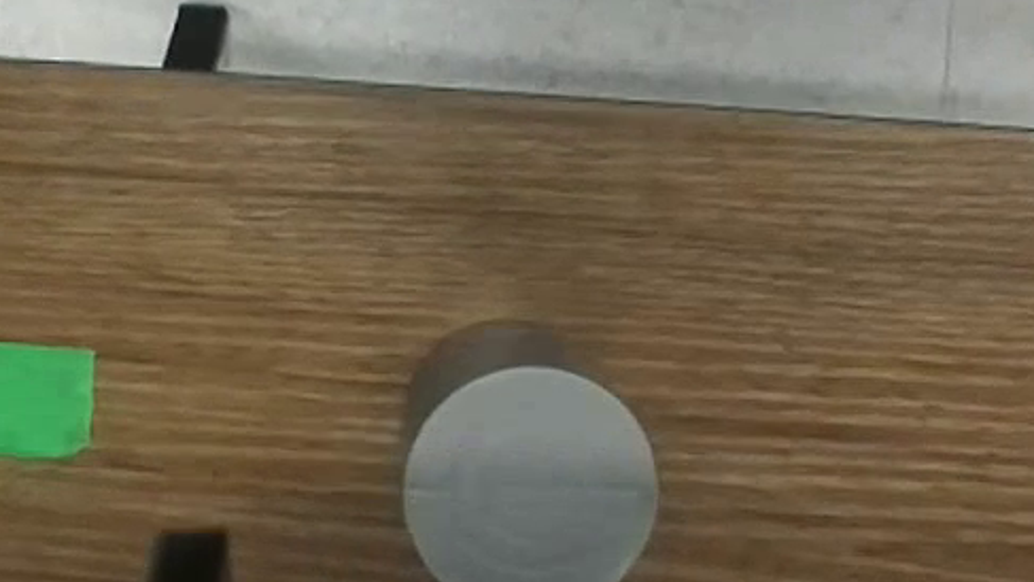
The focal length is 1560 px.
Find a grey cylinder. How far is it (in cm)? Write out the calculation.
Position in the image: (531, 491)
Endpoints: (404, 470), (655, 470)
Apparent size = 655 − 404 = 251 px
True size ≈ 4.2 cm
Depth = focal length × true size / apparent size = 1560 × 4.2 / 251 = 26.1 cm
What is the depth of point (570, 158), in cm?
32.1
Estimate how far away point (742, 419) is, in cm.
33.2
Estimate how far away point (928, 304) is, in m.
0.327
